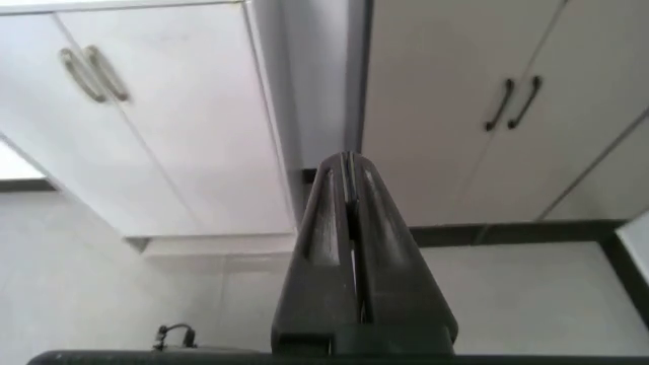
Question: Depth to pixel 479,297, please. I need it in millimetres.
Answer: Pixel 479,297 sits about 1054 millimetres away.

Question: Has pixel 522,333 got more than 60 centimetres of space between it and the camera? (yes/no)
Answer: Yes.

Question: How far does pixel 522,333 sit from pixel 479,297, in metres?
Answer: I'd say 0.159 metres.

